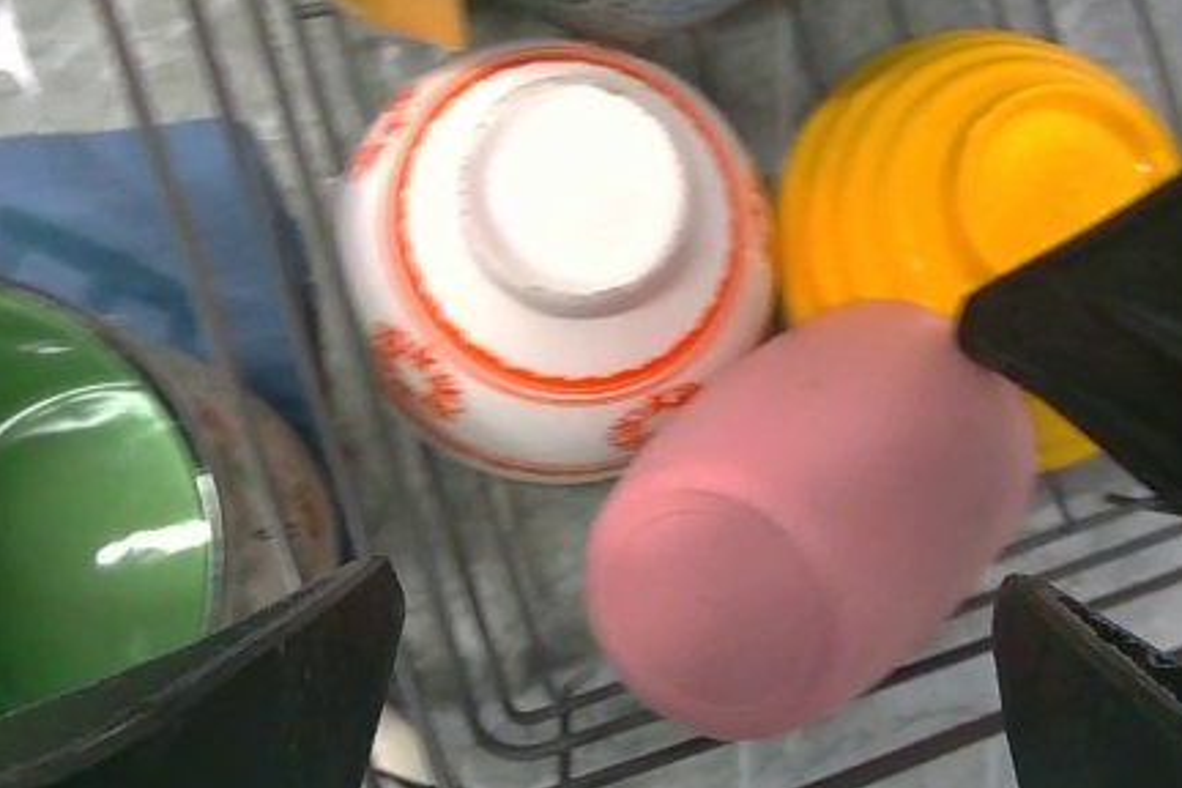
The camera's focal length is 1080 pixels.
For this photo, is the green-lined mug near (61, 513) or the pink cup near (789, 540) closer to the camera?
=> pink cup
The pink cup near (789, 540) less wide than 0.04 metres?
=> No.
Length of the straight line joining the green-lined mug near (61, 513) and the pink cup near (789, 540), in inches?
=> 7.7
